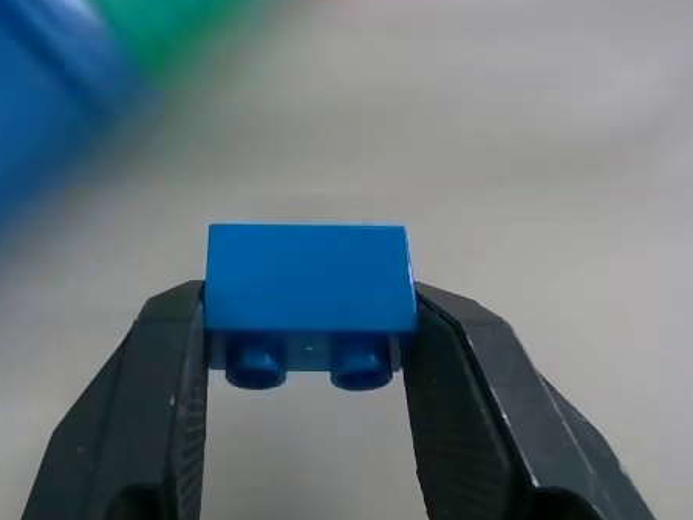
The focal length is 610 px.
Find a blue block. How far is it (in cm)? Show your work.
Location: (302, 297)
Edge pixels: (310, 225), (310, 370)
Span in pixels = 370 - 225 = 145 px
Real span ~ 2.3 cm
Distance from the camera = focal length * real span / span in pixels = 610 * 2.3 / 145 = 9.7 cm
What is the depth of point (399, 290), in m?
0.091
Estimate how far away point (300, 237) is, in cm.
9.6
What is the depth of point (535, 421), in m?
0.063
